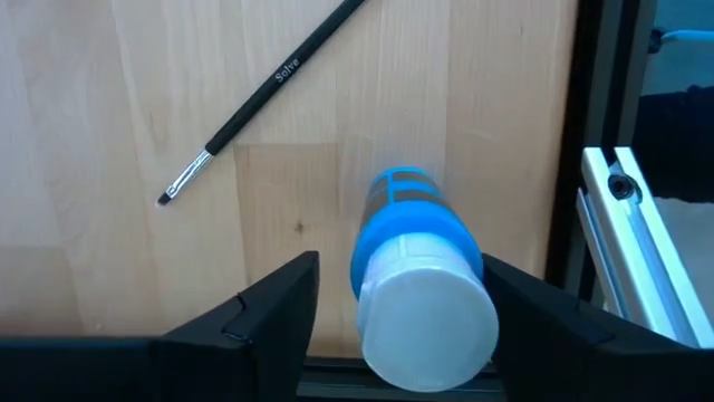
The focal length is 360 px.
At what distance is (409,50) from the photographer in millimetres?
148

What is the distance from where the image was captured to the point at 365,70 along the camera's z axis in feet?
0.493

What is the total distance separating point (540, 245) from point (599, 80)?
0.073 meters

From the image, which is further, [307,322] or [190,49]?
[190,49]

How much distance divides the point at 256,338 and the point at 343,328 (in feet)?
0.413

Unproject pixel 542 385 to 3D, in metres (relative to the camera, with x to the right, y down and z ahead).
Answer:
(0.036, 0.036, 0.070)

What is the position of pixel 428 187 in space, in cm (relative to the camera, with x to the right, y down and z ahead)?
(2.3, -0.6, 12.1)

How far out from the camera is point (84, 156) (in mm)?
165

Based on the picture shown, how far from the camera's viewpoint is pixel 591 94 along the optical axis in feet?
0.479

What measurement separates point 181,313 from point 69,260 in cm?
6.1

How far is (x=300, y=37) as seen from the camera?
0.148m

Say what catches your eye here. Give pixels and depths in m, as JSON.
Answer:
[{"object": "blue paint bottle", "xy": [415, 284], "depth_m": 0.065}]

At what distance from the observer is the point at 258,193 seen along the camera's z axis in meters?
0.165

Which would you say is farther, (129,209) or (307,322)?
(129,209)

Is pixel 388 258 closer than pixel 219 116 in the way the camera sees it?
Yes

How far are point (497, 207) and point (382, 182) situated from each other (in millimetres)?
58

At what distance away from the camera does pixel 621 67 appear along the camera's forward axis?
0.468ft

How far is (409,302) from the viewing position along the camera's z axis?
2.59 inches
